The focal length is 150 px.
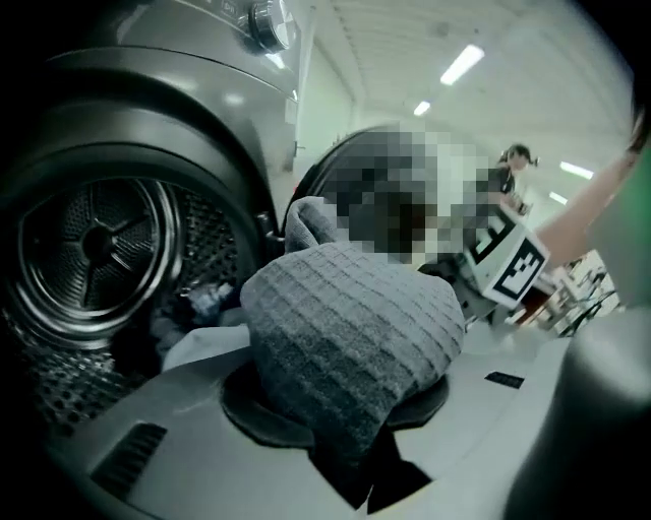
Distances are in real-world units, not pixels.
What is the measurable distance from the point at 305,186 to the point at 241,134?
0.359 feet

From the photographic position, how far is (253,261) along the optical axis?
0.784ft

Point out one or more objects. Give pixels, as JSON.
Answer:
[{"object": "drum", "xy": [91, 245]}]

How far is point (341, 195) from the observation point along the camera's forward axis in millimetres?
219

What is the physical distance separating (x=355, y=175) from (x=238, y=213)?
167 millimetres

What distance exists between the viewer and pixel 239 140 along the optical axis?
0.112 m

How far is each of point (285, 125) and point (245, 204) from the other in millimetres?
125

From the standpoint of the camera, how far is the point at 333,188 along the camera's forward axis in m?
0.205

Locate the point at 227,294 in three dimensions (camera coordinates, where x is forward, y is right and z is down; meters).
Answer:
(0.326, -0.244, 0.084)

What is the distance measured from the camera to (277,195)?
0.218m

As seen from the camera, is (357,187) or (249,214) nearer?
(249,214)

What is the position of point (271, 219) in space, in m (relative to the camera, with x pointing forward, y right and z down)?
(0.228, -0.091, -0.061)

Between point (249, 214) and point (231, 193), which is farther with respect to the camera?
point (249, 214)

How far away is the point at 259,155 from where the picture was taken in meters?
0.149

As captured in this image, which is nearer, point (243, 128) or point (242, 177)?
point (243, 128)

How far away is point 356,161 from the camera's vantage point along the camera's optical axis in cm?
19.6

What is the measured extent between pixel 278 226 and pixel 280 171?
88 millimetres

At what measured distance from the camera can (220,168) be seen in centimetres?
11.5
